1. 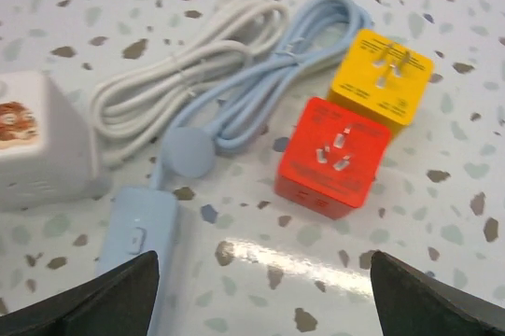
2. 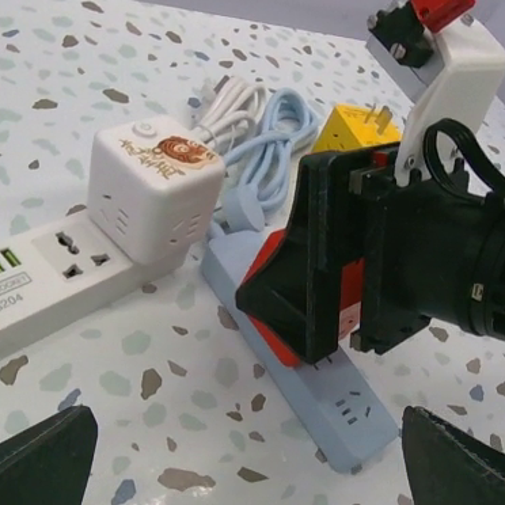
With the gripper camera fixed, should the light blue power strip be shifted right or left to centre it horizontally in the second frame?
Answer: left
